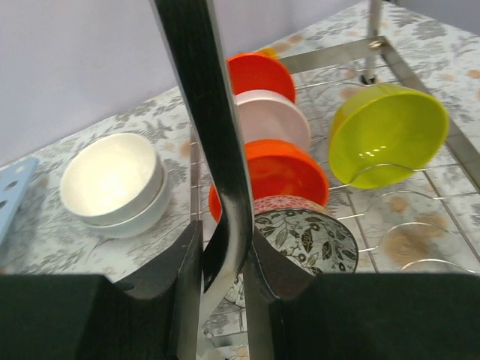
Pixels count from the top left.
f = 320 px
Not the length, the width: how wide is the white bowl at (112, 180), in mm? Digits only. 114
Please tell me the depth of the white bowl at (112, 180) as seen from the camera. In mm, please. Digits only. 401
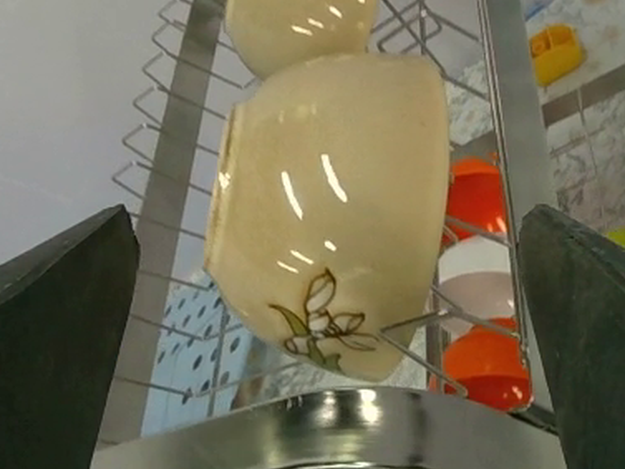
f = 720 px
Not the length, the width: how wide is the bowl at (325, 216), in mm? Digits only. 71
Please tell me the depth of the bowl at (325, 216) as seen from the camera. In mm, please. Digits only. 206
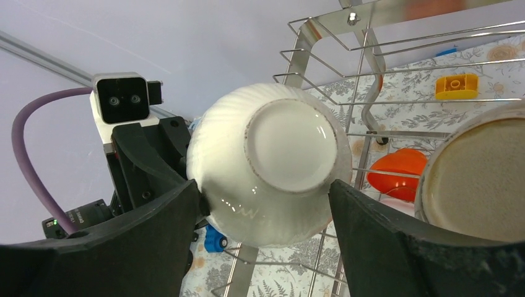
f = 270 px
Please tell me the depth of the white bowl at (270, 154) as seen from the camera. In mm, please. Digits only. 147
